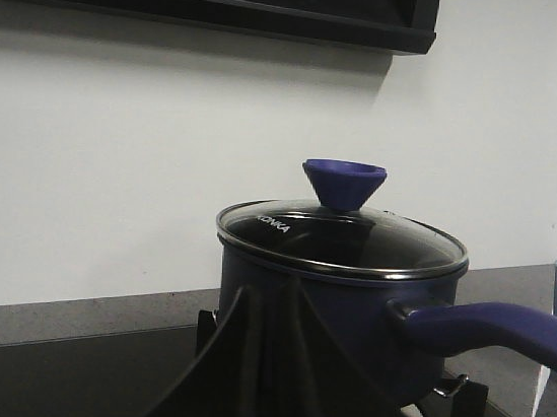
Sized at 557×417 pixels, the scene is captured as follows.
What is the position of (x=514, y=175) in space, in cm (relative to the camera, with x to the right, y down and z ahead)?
(35.8, -5.1, 76.6)

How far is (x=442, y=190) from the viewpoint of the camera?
0.72 m

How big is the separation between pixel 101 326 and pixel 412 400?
32.0 centimetres

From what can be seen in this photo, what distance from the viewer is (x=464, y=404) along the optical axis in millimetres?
327

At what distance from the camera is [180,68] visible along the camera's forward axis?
0.54m

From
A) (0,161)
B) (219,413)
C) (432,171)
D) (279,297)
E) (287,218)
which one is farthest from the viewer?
(432,171)

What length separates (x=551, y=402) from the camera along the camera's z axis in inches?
17.19

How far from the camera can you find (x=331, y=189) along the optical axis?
33.1 cm

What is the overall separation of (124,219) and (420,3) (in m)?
0.41

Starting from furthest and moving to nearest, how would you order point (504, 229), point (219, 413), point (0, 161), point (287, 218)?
point (504, 229) > point (0, 161) > point (287, 218) > point (219, 413)

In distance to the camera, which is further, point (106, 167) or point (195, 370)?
point (106, 167)

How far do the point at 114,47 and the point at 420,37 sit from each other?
0.34 m

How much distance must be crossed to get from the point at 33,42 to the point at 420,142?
0.48 meters

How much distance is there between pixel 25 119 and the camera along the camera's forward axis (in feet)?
1.59

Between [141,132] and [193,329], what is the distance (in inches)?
8.38

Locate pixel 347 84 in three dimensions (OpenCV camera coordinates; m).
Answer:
(0.087, -0.156, 0.623)

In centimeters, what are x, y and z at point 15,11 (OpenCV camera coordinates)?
(-24.7, -18.5, 46.3)

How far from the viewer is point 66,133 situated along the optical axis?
504 millimetres

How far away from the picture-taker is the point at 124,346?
46.4 centimetres

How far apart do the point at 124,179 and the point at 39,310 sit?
0.516 feet

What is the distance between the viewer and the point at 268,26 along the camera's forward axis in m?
0.50

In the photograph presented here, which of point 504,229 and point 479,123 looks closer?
point 479,123

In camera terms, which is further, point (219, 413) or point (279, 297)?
point (279, 297)
